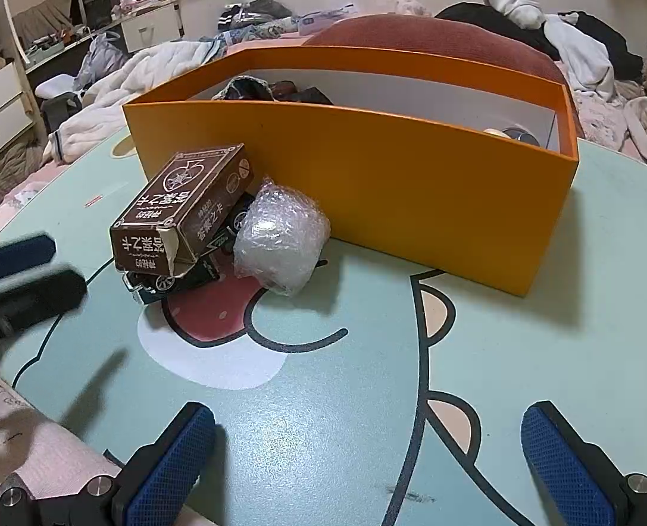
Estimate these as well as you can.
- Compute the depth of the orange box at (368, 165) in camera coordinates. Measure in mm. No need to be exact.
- ~136 millimetres
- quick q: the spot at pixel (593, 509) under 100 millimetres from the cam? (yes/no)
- Yes
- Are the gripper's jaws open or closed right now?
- Open
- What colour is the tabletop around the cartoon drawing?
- The tabletop is a pale mint green.
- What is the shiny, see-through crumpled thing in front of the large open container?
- A bundle of clear plastic wrap
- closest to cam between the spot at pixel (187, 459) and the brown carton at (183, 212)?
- The spot at pixel (187, 459)
